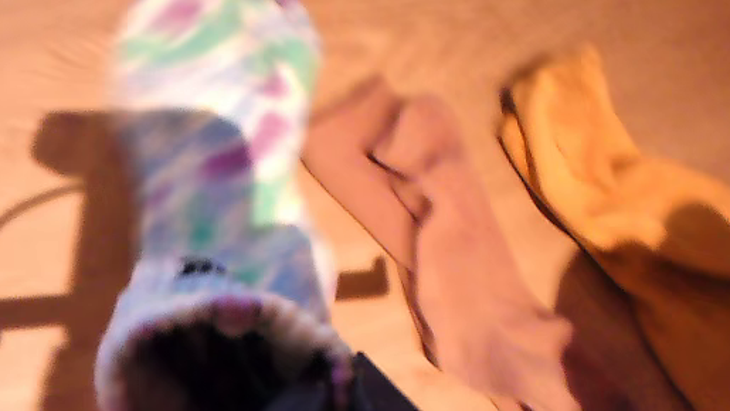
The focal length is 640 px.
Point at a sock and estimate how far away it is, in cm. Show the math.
Location: (669, 233)
Edges: (603, 266), (717, 182)
Span in pixels = √((717 − 603)² + (266 − 182)²) = 142 px
Real span ≈ 8.4 cm
Depth = focal length × real span ÷ span in pixels = 640 × 8.4 ÷ 142 = 37.9 cm
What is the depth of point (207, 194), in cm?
28.7
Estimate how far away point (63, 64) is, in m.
0.327
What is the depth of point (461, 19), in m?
0.394
